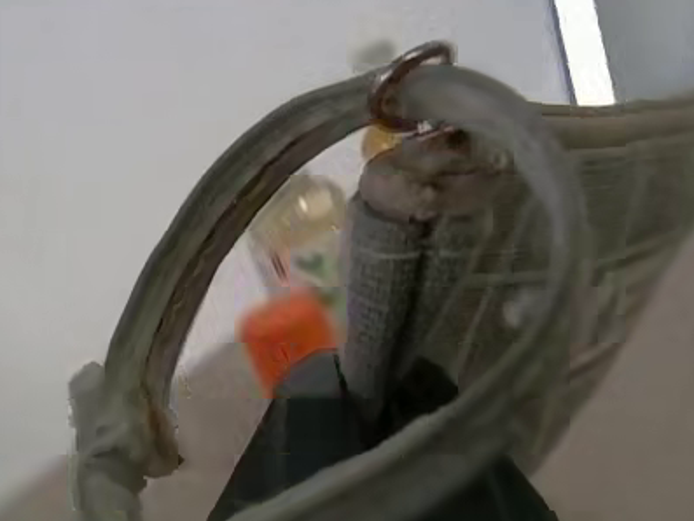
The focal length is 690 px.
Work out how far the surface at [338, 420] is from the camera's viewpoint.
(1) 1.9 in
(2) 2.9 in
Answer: (2) 2.9 in
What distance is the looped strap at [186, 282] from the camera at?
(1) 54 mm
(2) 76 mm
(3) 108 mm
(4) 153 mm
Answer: (2) 76 mm
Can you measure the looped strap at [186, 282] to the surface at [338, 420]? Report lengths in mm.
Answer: 23 mm
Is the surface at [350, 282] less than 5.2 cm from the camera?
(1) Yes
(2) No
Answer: (2) No
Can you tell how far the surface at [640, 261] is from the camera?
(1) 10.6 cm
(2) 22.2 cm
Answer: (1) 10.6 cm
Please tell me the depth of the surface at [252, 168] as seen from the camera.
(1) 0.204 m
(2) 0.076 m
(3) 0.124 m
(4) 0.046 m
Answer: (2) 0.076 m
